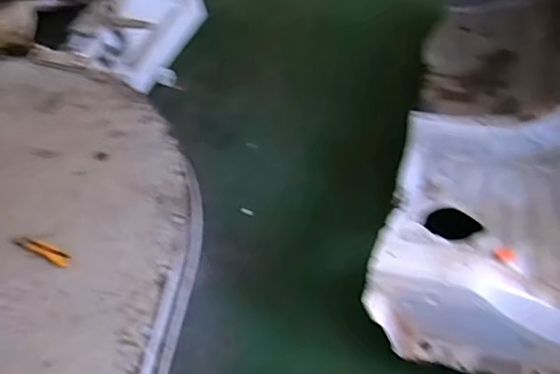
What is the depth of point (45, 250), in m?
1.206
